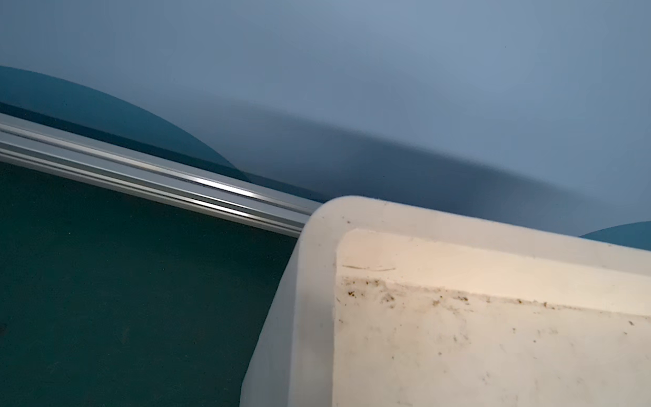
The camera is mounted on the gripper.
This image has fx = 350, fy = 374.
depth at point [126, 331] (cm) ... 33.7
point [589, 109] depth (cm) ... 29.1
dist point [333, 34] to point [631, 54] (cm) ... 20.9
